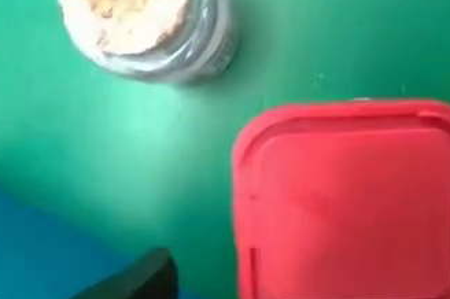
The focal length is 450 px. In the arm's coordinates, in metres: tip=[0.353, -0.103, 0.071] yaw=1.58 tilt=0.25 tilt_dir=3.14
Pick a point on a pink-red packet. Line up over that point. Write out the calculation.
Pink-red packet: pixel (354, 257)
Spot straight below the gripper: (311, 269)
Error right in the image ≈ 0.006 m
Error up in the image ≈ 0.009 m
Image right, in the arm's axes = (cos(yaw), sin(yaw)) = (cos(1.58), sin(1.58)) = (-0.009, 1.000)
Image up, in the arm's axes = (-sin(yaw), cos(yaw)) = (-1.000, -0.009)
Move = error right * image right + error up * image up = 0.006 * (-0.009, 1.000) + 0.009 * (-1.000, -0.009) = (-0.009, 0.006) m
Target = tip + move = (0.353, -0.103) + (-0.009, 0.006) = (0.344, -0.097) m
Length of the move = sqrt((-0.009)^2 + 0.006^2) = 0.011 m
Lined up before moving (within 0.02 m)? 0.011 < 0.02, so yes
